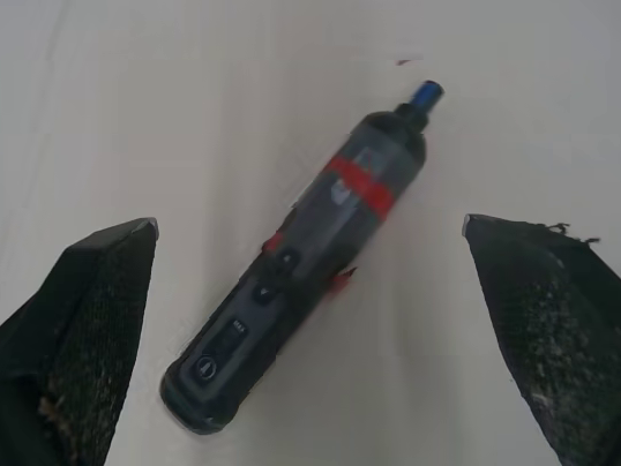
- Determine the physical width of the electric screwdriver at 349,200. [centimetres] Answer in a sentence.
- The real-world width of the electric screwdriver at 349,200 is close to 2.8cm.
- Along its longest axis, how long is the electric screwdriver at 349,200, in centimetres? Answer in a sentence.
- The span of the electric screwdriver at 349,200 along its longest direction is 15.5cm.
